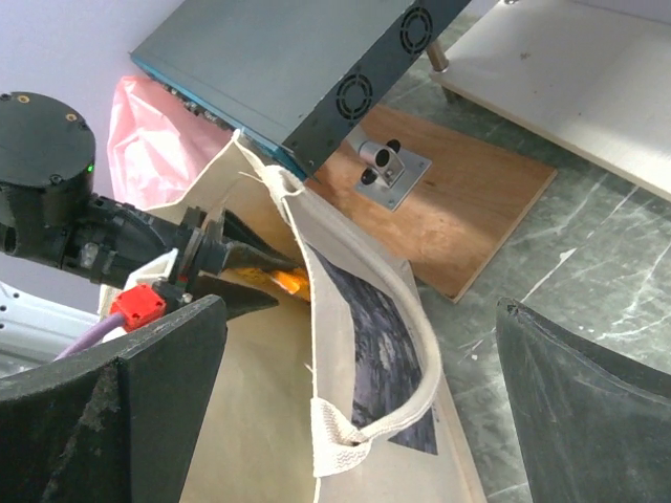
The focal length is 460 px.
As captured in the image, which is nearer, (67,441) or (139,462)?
(67,441)

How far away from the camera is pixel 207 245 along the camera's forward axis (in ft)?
0.97

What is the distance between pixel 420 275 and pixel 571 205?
0.690ft

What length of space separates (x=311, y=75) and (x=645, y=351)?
41.8cm

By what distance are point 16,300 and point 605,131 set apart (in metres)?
0.68

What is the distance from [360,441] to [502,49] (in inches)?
24.10

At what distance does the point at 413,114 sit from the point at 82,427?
29.68 inches

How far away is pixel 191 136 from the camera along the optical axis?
0.67 m

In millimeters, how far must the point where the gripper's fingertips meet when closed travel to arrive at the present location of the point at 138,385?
71

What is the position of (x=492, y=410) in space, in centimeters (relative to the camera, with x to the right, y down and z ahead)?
(17.2, 17.4, 48.4)

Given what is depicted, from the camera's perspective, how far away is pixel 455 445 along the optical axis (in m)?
0.47

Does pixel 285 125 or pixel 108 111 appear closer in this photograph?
pixel 285 125

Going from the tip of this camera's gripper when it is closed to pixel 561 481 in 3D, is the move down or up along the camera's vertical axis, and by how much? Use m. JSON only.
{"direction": "down", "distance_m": 0.030}

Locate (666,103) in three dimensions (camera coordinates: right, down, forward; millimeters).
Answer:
(371, -167, 475)

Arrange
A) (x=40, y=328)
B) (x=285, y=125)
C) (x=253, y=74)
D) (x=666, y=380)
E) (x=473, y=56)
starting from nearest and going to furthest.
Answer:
1. (x=666, y=380)
2. (x=285, y=125)
3. (x=253, y=74)
4. (x=40, y=328)
5. (x=473, y=56)

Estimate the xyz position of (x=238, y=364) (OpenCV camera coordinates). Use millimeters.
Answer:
(-102, 120, 497)

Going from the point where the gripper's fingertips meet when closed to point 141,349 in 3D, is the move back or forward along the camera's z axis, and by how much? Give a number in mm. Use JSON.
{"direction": "back", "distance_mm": 49}

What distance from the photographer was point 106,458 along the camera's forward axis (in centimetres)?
8.8

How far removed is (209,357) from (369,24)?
337 millimetres

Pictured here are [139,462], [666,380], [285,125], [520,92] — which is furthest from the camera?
[520,92]

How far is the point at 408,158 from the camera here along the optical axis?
0.71m

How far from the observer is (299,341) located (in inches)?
22.77

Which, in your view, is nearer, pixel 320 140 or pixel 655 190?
pixel 320 140

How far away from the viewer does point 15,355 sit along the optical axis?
522 millimetres

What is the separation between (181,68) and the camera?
539 millimetres

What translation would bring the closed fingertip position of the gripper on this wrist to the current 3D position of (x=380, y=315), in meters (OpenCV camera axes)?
(0.030, 0.036, 0.229)

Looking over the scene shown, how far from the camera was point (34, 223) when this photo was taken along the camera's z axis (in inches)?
10.72
